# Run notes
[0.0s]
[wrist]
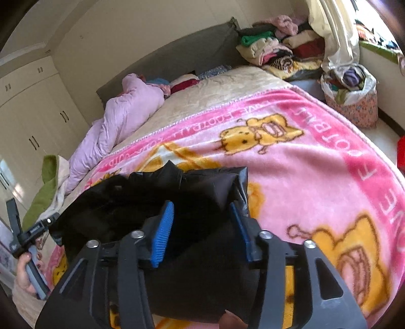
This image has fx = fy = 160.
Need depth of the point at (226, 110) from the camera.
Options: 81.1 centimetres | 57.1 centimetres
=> 57.1 centimetres
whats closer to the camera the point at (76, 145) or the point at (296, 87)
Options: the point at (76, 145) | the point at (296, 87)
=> the point at (296, 87)
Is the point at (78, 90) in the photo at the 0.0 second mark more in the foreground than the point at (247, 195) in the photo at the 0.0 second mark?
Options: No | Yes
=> No
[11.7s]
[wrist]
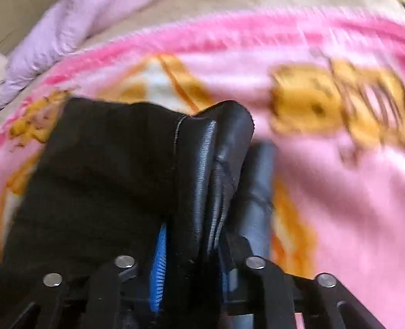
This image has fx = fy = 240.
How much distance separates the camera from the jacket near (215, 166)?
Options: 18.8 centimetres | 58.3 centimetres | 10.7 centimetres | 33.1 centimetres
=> 10.7 centimetres
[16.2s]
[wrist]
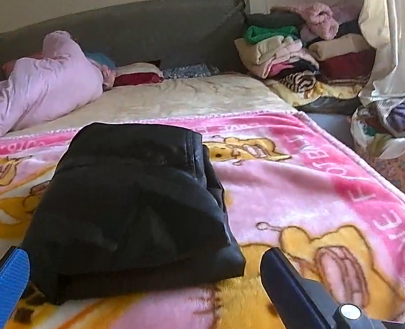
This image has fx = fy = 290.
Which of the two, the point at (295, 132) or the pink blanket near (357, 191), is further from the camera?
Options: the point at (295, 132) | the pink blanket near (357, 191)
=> the point at (295, 132)
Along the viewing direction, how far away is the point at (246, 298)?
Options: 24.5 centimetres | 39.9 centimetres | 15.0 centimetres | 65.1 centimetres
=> 24.5 centimetres
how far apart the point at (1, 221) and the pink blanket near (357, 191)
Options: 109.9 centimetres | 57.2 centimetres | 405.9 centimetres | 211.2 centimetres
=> 57.2 centimetres
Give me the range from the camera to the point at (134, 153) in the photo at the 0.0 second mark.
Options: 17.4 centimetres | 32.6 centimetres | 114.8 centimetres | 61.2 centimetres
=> 61.2 centimetres
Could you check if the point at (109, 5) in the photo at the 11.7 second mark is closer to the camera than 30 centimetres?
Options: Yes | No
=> No
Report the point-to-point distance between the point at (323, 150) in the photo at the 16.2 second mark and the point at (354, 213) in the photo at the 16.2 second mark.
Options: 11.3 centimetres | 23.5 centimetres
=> 23.5 centimetres
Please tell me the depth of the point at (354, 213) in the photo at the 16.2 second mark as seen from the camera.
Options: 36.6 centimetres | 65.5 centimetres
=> 36.6 centimetres
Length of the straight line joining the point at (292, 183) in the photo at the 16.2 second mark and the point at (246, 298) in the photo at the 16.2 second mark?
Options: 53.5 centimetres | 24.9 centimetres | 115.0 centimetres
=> 24.9 centimetres
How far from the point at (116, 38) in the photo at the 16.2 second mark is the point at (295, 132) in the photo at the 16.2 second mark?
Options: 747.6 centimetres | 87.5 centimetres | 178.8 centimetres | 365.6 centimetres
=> 178.8 centimetres
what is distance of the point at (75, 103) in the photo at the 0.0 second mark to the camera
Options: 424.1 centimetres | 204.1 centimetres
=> 204.1 centimetres
